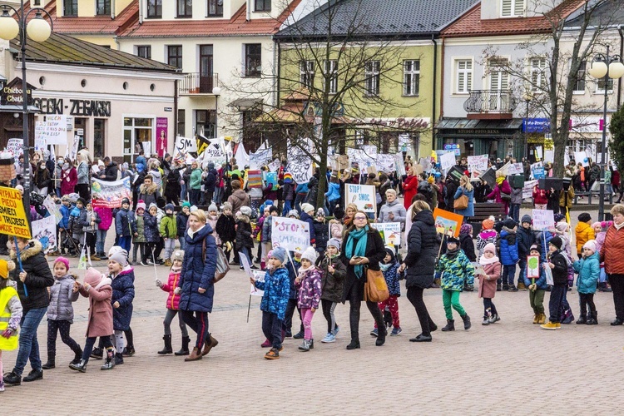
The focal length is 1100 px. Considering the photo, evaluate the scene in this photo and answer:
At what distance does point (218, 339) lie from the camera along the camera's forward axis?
14461 millimetres

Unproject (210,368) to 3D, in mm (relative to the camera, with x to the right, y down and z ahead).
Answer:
(-1131, 1786, 12227)

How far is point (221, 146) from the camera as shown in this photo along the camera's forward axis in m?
34.7

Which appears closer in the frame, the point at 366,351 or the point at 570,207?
the point at 366,351

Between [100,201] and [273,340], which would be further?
[100,201]

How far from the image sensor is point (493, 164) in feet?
143

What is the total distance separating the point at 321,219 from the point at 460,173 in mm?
9019

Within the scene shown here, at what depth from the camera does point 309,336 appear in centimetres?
1355

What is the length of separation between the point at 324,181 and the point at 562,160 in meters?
14.4

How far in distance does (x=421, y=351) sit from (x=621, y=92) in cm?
3740

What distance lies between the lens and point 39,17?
20.5 metres

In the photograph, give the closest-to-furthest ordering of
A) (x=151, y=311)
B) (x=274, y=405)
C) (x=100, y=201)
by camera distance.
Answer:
1. (x=274, y=405)
2. (x=151, y=311)
3. (x=100, y=201)

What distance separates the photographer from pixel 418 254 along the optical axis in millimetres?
14094

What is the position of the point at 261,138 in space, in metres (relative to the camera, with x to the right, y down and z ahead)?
(-1.77, -2.44, 38.72)

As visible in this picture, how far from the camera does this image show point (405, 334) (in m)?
15.0

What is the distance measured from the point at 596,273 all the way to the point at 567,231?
11.6ft

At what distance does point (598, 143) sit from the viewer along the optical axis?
47.6 meters

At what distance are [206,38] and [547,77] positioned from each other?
17785 mm

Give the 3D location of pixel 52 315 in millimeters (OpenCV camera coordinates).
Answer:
(-2874, 1195, 12219)

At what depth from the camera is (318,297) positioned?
1371 centimetres

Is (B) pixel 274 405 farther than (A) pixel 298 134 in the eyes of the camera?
No

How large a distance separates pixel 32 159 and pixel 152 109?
17.1 m

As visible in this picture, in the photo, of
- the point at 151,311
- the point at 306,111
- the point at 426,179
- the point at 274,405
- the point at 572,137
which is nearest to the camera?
the point at 274,405
